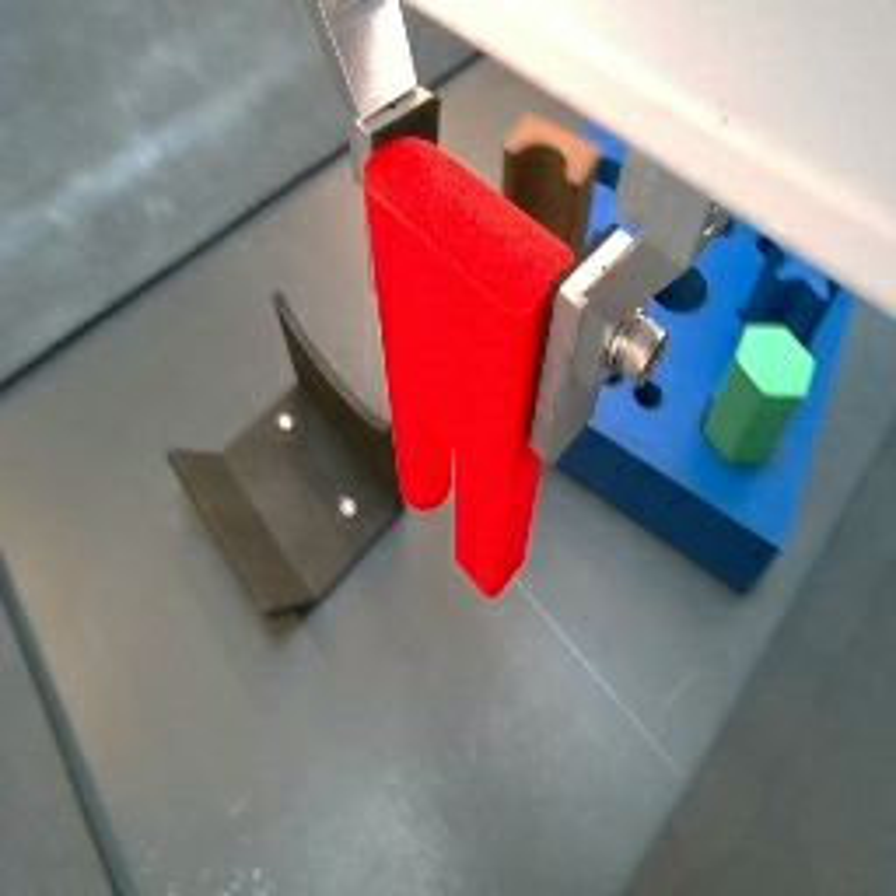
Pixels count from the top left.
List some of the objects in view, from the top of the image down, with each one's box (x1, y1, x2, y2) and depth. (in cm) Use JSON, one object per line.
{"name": "brown plastic peg", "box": [504, 112, 598, 256], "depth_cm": 30.9}
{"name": "blue block with holes", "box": [556, 220, 850, 592], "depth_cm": 33.1}
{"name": "black metal bracket", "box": [168, 294, 402, 616], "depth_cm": 38.1}
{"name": "green hexagonal peg", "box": [704, 326, 816, 466], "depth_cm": 29.0}

